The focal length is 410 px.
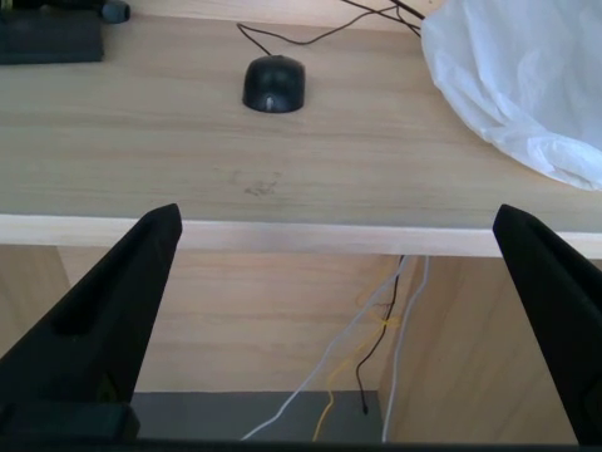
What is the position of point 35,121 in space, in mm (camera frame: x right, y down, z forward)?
(-173, -68, 268)

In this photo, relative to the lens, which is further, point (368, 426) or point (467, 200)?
point (368, 426)

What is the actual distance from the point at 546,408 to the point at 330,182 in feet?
1.234

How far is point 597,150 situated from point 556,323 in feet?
0.590

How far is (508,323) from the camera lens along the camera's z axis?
486 millimetres

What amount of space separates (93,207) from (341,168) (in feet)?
0.437

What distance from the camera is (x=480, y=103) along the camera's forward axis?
0.272 meters

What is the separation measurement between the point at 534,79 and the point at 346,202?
0.521ft

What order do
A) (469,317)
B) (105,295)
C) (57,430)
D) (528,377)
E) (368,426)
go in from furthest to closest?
(368,426)
(469,317)
(528,377)
(105,295)
(57,430)

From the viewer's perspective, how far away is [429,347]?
70.5 cm

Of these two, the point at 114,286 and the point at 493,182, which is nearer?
the point at 114,286

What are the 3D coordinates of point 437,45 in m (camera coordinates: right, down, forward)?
(0.102, -0.136, 0.305)

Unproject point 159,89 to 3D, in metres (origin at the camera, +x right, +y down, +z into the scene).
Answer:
(-0.109, -0.105, 0.318)

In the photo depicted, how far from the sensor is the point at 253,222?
0.194 meters

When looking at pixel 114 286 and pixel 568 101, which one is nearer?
pixel 114 286

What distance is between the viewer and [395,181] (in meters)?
0.233

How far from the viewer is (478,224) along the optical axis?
20.6 cm

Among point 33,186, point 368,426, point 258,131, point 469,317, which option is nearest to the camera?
point 33,186

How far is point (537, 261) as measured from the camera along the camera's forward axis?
10.4cm

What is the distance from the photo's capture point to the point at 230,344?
0.909 metres

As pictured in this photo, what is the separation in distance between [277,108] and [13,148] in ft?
0.545

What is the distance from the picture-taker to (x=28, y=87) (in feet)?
1.010

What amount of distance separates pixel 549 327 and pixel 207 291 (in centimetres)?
76.1
